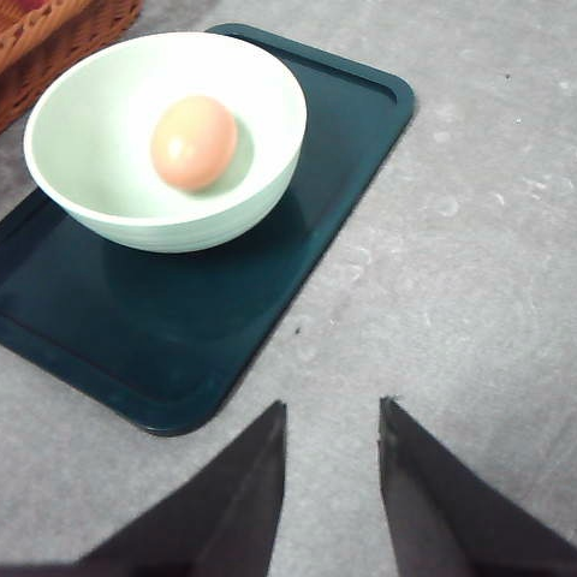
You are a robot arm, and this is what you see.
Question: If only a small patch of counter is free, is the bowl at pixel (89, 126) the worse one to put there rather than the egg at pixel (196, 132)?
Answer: yes

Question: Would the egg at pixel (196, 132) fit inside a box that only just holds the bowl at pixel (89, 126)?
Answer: yes

